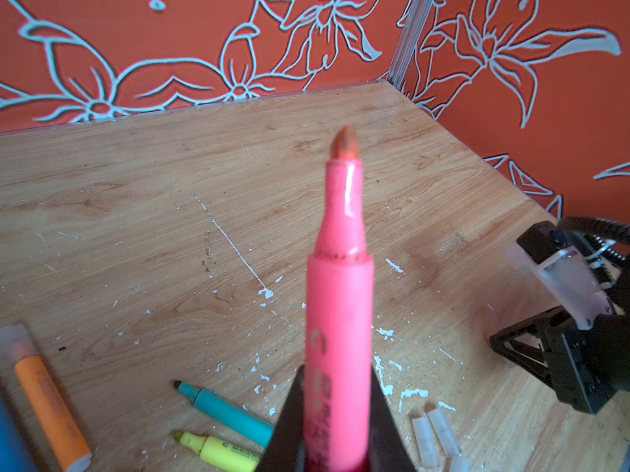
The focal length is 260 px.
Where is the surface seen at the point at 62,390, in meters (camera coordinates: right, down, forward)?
(-0.211, 0.121, 0.240)

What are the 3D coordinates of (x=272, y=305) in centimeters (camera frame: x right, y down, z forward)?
(-4.6, 7.2, 30.6)

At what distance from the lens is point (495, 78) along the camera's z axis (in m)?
0.556

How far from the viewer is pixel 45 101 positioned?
15.84 inches

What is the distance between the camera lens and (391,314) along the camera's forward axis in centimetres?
32.3

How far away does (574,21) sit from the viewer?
43.1cm

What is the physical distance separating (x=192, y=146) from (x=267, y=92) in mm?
236

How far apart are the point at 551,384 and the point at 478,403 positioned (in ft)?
0.233

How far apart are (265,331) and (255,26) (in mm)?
493

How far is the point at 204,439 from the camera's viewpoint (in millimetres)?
226

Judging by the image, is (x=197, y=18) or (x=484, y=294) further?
(x=197, y=18)

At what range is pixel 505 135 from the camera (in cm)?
58.1

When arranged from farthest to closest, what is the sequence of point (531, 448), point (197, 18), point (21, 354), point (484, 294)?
point (197, 18) → point (484, 294) → point (531, 448) → point (21, 354)

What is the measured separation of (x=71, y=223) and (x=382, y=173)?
0.441 meters

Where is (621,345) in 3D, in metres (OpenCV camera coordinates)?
(0.239, 0.080, 0.196)

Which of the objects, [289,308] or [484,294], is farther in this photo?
[484,294]

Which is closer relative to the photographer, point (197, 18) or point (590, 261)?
point (590, 261)

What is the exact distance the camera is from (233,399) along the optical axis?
9.91 inches

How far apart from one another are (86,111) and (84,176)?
14.6 cm

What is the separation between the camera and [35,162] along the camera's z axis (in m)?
0.363

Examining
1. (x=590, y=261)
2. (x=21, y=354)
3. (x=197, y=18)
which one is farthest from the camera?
(x=197, y=18)

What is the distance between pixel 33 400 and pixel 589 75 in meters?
0.842

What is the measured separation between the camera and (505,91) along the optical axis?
55.1 centimetres
